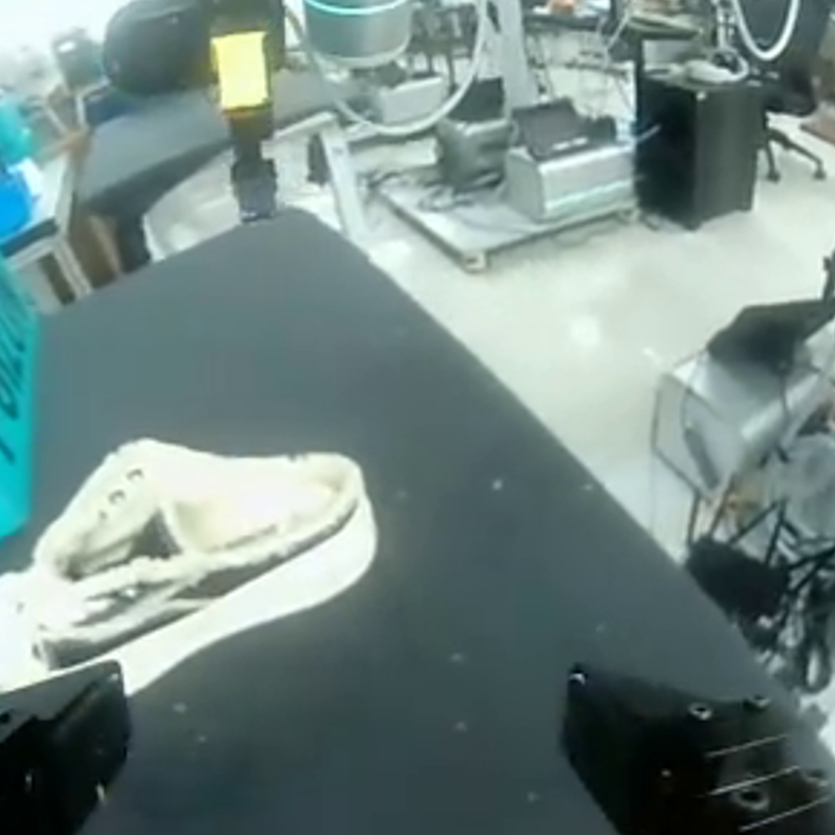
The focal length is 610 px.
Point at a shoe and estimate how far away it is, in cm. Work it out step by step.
Pixel: (168, 528)
Edge pixels: (114, 454), (207, 646)
Apparent size = √((207 - 114)² + (646 - 454)²) = 213 px
Actual size ≈ 12.4 cm
Distance from the camera = focal length × actual size / apparent size = 610 × 12.4 / 213 = 35.5 cm
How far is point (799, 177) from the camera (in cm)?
202.2
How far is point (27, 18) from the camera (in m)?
3.898
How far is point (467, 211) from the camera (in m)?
2.041
